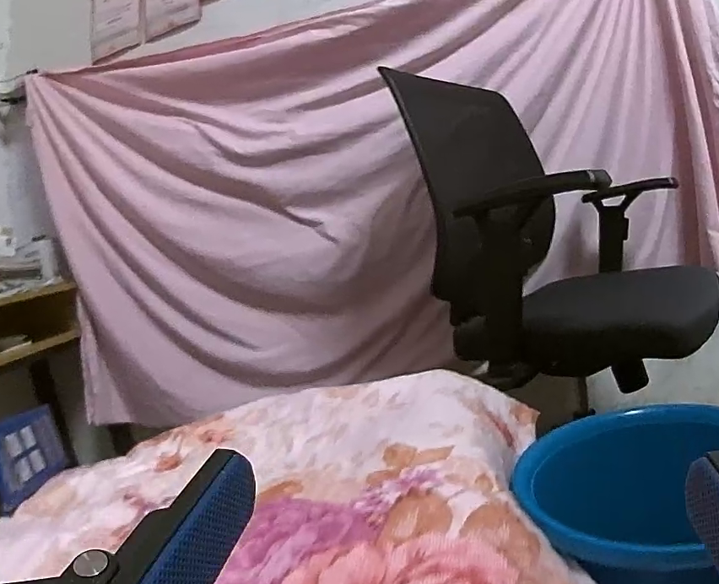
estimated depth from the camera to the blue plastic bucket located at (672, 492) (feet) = 1.5
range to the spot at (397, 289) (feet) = 4.1
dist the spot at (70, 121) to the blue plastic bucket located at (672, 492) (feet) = 5.4
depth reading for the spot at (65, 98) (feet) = 4.3
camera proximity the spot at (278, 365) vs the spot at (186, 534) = spot at (186, 534)
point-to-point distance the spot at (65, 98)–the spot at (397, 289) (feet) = 3.8
